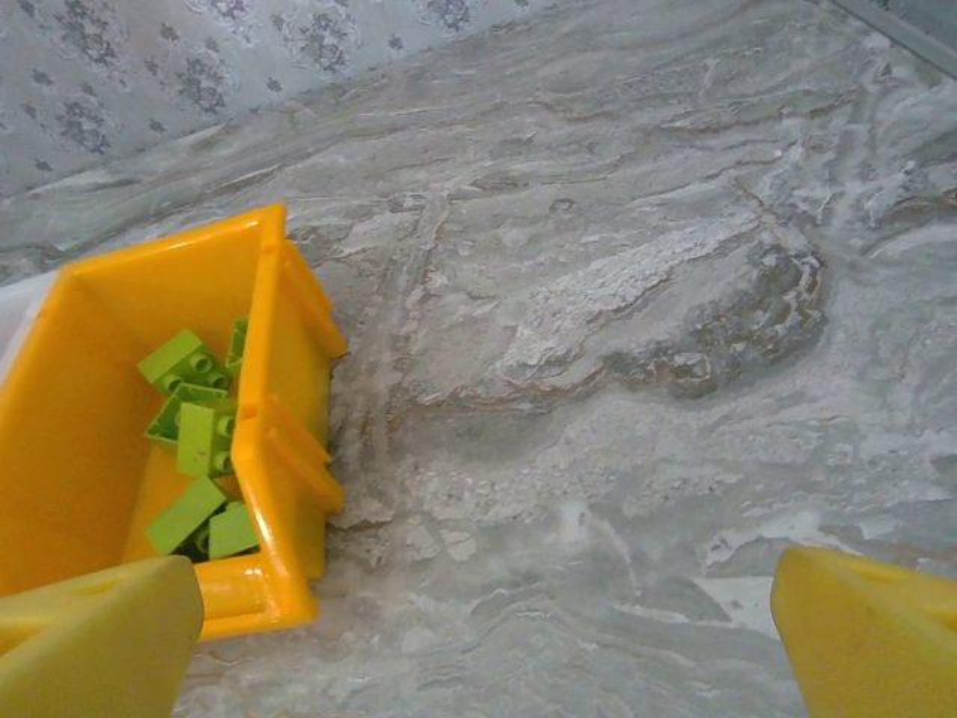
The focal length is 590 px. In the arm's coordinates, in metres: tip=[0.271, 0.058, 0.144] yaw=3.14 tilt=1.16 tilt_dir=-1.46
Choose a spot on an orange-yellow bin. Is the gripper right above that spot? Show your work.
Orange-yellow bin: at (84, 485)
Spot straight below the gripper: (592, 713)
Offset right in the picture ~ -0.205 m
Offset up in the picture ~ 0.092 m
Picture right, in the arm's axes = (cos(yaw), sin(yaw)) = (cos(3.14), sin(3.14)) = (-1.000, 0.002)
Picture up, in the arm's axes = (-sin(yaw), cos(yaw)) = (-0.002, -1.000)
Move = offset right * picture right + offset up * picture up = -0.205 * (-1.000, 0.002) + 0.092 * (-0.002, -1.000) = (0.205, -0.092) m
New position = tip + move = (0.271, 0.058) + (0.205, -0.092) = (0.476, -0.034) m
Length of the move = sqrt(0.205**2 + (-0.092)**2) = 0.225 m
Lined up (within 0.02 m)? 0.225 >= 0.02, so no
